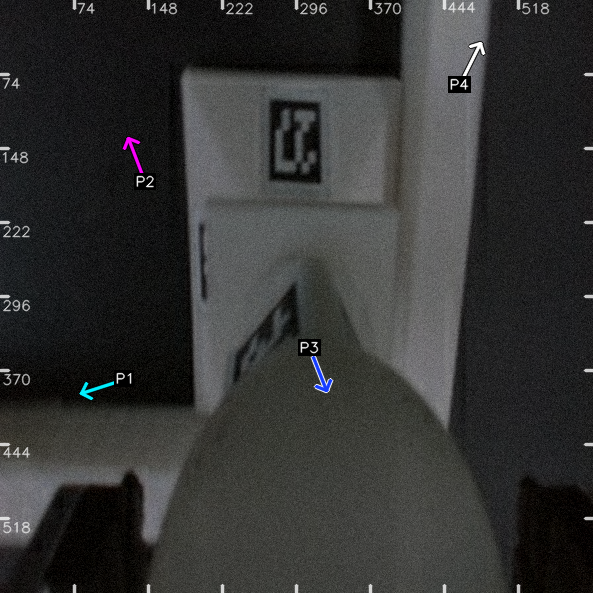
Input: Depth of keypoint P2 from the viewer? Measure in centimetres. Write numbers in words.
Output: seventeen centimetres
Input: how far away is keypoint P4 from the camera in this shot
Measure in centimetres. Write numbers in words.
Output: fourteen centimetres
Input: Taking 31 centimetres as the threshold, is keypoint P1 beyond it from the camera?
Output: no
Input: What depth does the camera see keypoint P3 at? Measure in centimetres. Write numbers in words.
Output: six centimetres
